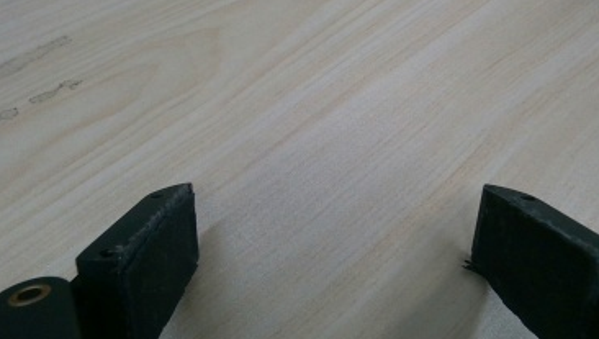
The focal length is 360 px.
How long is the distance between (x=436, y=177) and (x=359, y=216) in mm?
30

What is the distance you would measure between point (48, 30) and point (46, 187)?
7.9 cm

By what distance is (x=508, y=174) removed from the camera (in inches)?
4.59

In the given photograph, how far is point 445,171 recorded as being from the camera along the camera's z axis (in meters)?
0.12

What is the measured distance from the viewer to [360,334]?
9.3 centimetres

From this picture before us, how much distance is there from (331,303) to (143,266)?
5.3 cm

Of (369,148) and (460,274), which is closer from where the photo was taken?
(460,274)

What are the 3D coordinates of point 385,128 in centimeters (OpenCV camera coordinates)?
(3.1, -1.4, 12.6)

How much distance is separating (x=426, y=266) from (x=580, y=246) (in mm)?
45

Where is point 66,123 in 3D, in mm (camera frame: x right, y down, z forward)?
(-84, -16, 129)

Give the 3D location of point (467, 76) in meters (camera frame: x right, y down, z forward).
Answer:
(0.066, -0.036, 0.139)

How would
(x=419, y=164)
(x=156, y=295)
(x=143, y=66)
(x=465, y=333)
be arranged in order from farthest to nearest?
(x=143, y=66)
(x=419, y=164)
(x=465, y=333)
(x=156, y=295)

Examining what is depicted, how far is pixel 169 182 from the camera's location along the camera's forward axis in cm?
11.7

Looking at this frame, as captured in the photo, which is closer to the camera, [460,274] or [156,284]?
[156,284]

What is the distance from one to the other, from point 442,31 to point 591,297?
12.2 cm

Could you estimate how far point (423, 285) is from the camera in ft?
0.33

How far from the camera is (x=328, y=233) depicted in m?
0.11

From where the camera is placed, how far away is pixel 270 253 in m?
0.10

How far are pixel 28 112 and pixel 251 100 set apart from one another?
0.268ft

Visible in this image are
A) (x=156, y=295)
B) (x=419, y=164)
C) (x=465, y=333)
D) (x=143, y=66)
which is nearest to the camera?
(x=156, y=295)

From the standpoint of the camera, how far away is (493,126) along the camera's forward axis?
126 mm

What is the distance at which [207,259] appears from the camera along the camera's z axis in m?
0.10

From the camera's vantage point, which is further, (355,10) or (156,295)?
(355,10)
